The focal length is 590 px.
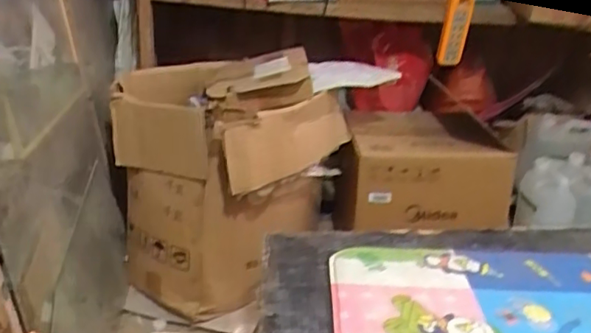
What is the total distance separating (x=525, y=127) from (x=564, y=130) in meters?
0.112

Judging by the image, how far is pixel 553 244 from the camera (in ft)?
3.369

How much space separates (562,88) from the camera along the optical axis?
69.49 inches

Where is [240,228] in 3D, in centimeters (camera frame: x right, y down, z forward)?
(-11.2, 12.6, 119.5)

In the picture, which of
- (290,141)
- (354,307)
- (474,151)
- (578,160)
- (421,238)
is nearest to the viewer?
(354,307)

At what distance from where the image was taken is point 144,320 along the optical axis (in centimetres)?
123.1

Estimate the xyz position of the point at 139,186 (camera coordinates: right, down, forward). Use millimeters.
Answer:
(-323, 41, 1214)

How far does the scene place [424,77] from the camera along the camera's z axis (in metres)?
1.813

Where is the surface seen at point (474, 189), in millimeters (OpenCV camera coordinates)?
(400, 52, 1309)

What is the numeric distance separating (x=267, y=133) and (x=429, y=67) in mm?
869

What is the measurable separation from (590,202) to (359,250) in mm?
829

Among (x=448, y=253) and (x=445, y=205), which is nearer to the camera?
(x=448, y=253)

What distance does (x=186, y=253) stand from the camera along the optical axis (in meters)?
1.173

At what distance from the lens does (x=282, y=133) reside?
1.142 m

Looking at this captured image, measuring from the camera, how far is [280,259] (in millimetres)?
953

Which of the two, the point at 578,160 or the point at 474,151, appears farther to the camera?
the point at 578,160

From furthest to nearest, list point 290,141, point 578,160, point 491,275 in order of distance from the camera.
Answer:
point 578,160
point 290,141
point 491,275

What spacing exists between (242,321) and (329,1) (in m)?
0.886

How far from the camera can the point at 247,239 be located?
120.3 cm

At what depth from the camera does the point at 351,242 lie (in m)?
1.016

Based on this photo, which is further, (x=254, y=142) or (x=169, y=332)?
(x=169, y=332)

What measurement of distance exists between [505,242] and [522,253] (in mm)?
35

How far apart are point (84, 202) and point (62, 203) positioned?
0.396ft
